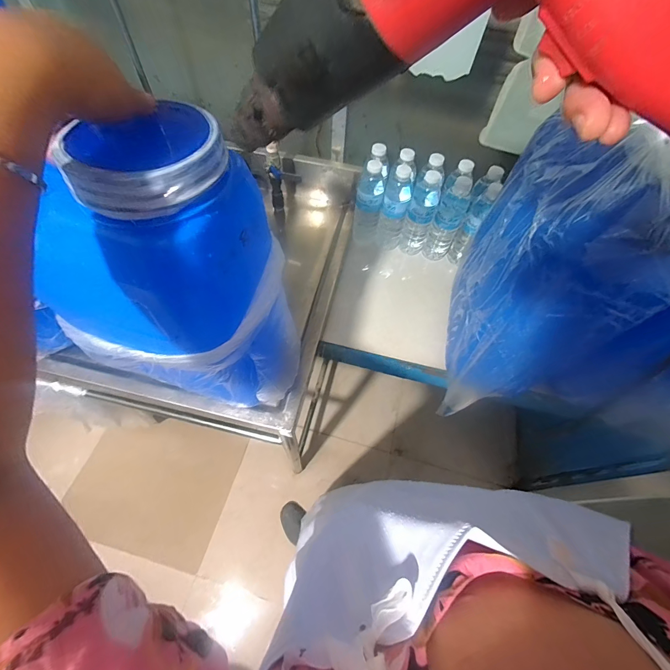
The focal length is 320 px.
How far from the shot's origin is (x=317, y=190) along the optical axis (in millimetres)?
856

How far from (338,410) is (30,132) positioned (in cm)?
137.6

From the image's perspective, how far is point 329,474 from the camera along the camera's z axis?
133.0 centimetres

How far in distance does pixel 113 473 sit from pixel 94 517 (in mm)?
161

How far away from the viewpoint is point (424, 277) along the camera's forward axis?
80.4cm

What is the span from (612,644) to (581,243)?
33.6 centimetres

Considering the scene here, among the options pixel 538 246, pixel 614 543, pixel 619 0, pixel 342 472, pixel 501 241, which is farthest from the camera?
pixel 342 472

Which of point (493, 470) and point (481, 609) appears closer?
point (481, 609)

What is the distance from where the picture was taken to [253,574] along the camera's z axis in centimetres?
120.2

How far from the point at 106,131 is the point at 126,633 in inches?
12.38

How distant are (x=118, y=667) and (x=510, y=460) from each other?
5.224 feet

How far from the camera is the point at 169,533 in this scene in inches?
52.62

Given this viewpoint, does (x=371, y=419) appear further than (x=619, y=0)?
Yes

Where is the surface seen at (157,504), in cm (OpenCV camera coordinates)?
(-75.3, 71.8, 136.3)

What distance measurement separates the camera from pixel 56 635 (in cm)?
12.2

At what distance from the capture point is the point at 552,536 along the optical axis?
9.61 inches

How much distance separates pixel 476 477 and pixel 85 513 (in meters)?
1.603

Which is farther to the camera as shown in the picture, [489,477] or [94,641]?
[489,477]

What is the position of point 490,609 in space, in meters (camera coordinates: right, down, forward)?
(0.093, 0.164, 0.192)

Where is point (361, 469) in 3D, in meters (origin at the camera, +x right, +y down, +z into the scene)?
(0.111, 0.573, 1.366)

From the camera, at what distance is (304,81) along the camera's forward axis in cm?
17.1

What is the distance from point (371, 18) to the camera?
0.456 feet

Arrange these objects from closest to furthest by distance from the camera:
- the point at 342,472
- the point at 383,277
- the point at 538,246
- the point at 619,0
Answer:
1. the point at 619,0
2. the point at 538,246
3. the point at 383,277
4. the point at 342,472
